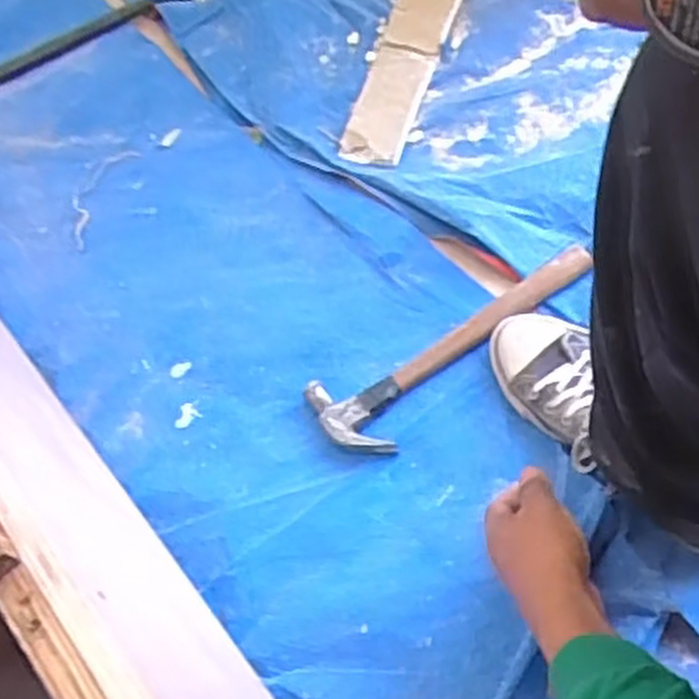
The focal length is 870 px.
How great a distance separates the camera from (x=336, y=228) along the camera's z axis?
3.064 ft

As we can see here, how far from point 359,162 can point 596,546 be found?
498 millimetres

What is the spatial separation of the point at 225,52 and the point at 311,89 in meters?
0.119

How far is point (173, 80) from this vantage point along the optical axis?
3.492ft

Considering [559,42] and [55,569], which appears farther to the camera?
[559,42]

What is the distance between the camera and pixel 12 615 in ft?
1.558

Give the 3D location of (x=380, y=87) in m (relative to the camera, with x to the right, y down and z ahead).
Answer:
(0.037, -0.301, 1.007)

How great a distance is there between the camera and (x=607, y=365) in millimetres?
562

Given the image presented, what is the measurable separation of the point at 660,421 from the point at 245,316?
47.7cm

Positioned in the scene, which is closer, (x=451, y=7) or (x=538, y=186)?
(x=538, y=186)

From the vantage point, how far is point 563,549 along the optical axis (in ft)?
1.781

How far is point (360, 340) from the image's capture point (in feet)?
2.884

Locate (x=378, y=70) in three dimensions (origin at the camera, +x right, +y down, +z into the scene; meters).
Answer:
(0.035, -0.324, 1.018)

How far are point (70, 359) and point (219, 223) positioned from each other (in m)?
0.214

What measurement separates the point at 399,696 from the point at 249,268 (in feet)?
1.530

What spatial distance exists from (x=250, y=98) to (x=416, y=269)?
0.311 meters

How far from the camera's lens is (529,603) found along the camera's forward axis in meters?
0.525

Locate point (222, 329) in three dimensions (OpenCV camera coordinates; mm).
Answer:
(-129, -20, 916)

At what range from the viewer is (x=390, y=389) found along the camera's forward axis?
834 mm

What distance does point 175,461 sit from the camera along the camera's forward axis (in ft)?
2.808

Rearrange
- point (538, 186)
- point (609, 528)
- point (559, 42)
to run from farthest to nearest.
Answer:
point (559, 42) > point (538, 186) > point (609, 528)

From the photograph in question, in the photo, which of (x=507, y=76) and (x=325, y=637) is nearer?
(x=325, y=637)

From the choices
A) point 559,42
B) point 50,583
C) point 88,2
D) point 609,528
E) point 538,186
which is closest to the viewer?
point 50,583
